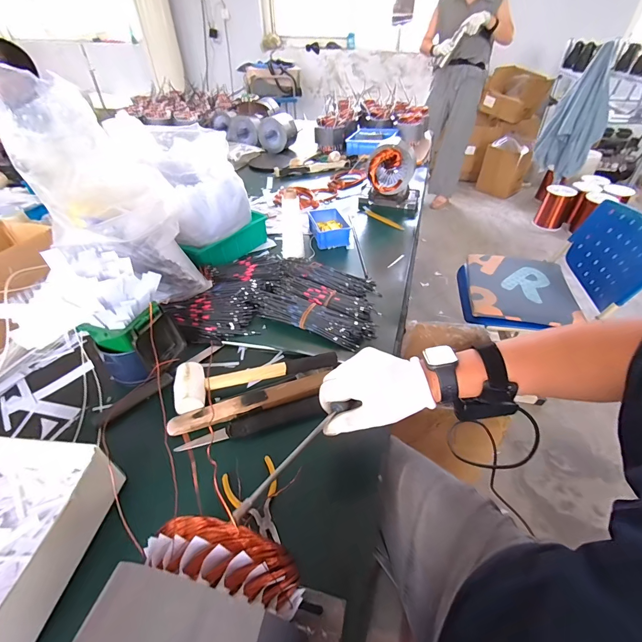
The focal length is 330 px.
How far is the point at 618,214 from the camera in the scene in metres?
1.223

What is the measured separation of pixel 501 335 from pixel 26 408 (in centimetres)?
149.2

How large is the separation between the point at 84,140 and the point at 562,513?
5.691 ft

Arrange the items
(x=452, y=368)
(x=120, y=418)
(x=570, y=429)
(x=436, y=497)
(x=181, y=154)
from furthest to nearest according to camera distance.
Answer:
(x=570, y=429), (x=181, y=154), (x=436, y=497), (x=120, y=418), (x=452, y=368)

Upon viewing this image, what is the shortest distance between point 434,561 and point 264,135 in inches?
72.13

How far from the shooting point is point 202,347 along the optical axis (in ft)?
2.132

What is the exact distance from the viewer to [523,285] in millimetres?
1297

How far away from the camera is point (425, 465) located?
635 millimetres

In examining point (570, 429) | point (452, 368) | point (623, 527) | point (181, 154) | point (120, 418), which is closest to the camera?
point (623, 527)

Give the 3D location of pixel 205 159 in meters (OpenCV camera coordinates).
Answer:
(-0.243, -0.341, 0.713)

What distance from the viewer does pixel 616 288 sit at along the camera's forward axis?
1180 millimetres

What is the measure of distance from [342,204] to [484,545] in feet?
3.306

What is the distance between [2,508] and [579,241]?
184.9 centimetres

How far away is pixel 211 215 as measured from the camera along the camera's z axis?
750 millimetres

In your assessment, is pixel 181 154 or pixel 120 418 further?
pixel 181 154

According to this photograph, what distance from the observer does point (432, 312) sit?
211.2cm

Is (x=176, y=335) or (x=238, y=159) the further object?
(x=238, y=159)

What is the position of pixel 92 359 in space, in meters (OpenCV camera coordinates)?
(-0.409, 0.068, 0.612)

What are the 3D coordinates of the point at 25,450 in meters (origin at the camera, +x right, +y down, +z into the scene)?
(-0.382, 0.167, 0.446)

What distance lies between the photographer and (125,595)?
20.9cm

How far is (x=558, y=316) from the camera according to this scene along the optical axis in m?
1.179

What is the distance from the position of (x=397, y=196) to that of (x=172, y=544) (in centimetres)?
111.4

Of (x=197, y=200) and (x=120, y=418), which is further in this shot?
(x=197, y=200)
